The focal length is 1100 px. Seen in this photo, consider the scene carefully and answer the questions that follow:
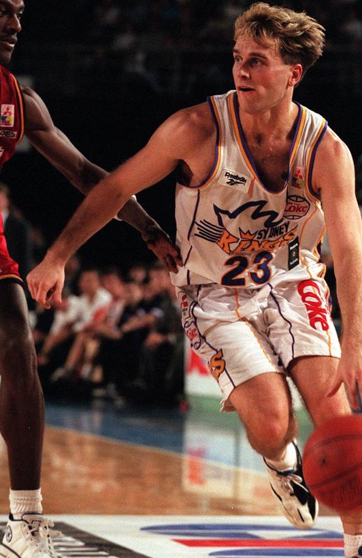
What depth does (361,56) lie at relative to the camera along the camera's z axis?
15.7 m

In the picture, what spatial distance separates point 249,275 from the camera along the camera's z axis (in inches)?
169

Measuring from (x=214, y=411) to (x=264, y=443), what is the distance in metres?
7.79

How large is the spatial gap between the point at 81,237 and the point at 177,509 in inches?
90.2

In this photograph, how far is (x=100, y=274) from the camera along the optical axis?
1535 cm

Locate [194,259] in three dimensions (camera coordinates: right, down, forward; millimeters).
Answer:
(52, -78, 4331)

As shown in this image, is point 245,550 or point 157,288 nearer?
point 245,550

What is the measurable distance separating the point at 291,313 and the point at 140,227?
2.34 ft

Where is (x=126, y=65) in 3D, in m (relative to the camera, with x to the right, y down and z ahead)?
(-0.77, -3.03, 15.64)

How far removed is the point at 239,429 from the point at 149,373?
250cm

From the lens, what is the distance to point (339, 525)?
549cm

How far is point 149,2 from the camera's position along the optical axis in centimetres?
1720

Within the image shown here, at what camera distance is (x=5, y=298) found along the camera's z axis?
13.4 ft

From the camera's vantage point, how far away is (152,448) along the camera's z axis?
861cm

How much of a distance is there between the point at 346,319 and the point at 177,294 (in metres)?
1.03

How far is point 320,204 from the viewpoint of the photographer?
165 inches

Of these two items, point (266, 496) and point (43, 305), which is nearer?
point (43, 305)

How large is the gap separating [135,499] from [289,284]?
225 centimetres

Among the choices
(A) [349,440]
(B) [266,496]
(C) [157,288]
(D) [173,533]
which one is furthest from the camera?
(C) [157,288]

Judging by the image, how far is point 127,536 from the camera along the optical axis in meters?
4.90

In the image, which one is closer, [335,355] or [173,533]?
[335,355]

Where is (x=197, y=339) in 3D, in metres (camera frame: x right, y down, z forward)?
(0.07, 0.24, 4.36)

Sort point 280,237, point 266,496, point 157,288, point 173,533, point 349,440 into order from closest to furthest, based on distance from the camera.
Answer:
point 349,440, point 280,237, point 173,533, point 266,496, point 157,288
